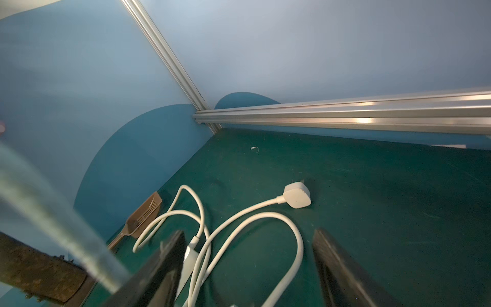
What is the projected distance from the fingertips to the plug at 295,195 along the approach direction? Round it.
Roughly 14 cm.

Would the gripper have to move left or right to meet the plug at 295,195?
Confirmed: right.

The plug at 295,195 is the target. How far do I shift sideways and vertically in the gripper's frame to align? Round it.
You'd move 7 cm right and 9 cm down.

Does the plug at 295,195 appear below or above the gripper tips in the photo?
The plug at 295,195 appears above the gripper tips in the photo.

